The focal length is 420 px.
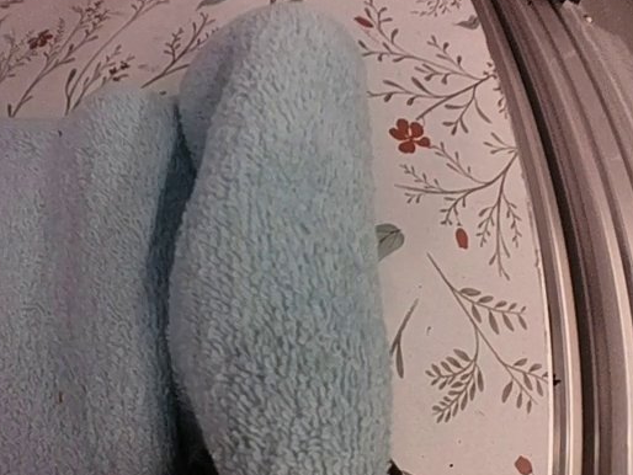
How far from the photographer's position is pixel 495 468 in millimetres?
118

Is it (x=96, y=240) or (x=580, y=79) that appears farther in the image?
(x=580, y=79)

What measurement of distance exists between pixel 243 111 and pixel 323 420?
61mm

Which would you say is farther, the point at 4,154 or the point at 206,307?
the point at 4,154

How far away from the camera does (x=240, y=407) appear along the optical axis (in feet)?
0.207

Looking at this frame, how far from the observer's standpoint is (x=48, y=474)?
3.07 inches

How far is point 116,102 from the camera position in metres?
0.111

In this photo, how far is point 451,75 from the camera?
0.197 meters

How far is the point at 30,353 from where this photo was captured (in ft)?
0.299

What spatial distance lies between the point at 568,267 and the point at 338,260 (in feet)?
0.530

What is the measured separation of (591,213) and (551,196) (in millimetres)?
24

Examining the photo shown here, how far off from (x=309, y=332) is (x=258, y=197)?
1.03 inches

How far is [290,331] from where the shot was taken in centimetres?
6.8

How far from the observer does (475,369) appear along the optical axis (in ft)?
0.433

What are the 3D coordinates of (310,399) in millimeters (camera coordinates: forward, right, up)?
(64, -1, -26)

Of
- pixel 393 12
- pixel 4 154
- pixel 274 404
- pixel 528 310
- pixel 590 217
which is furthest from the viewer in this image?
pixel 393 12

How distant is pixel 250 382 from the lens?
0.064m

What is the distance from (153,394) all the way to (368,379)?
1.89 inches

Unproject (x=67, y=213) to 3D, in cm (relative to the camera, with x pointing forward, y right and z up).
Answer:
(10.2, -6.9, 0.7)

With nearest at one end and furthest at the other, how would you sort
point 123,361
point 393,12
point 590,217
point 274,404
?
point 274,404
point 123,361
point 590,217
point 393,12

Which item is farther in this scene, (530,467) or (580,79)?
(580,79)

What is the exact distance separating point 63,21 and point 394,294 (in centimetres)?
20.6

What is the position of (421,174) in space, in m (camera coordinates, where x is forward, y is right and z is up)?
(0.164, 0.042, 0.025)
